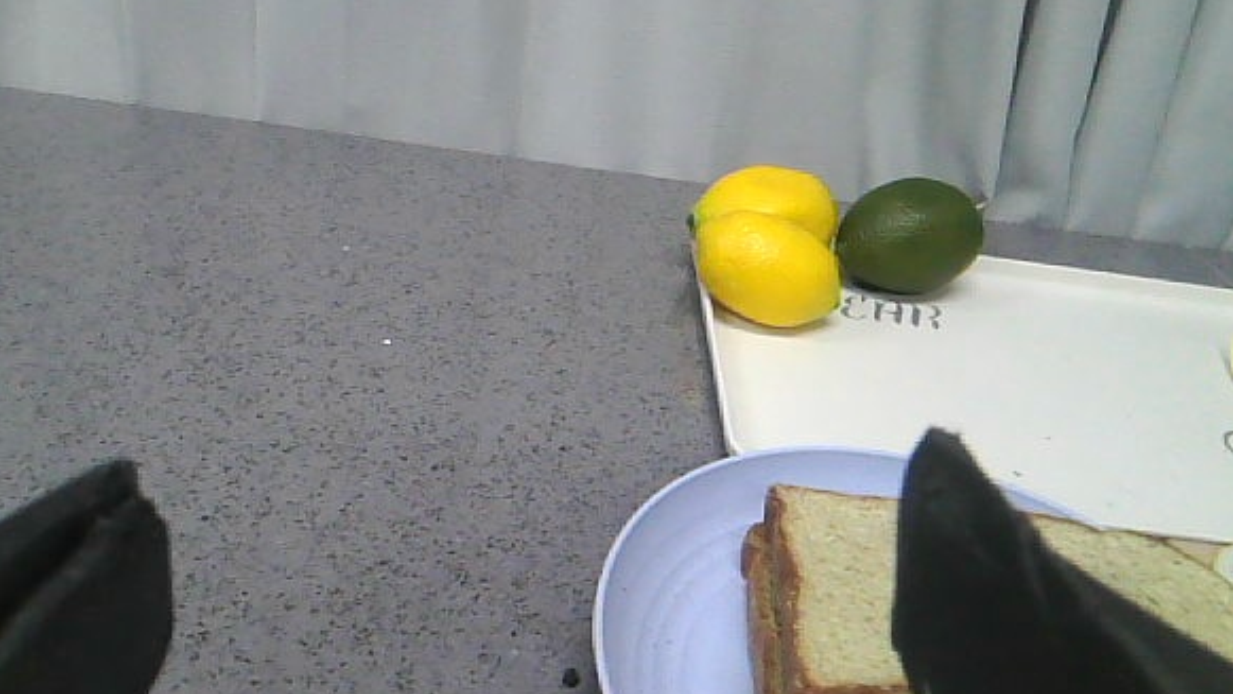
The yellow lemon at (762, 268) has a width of 72 mm.
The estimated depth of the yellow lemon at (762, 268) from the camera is 527 mm.
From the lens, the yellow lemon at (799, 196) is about 575 mm away.
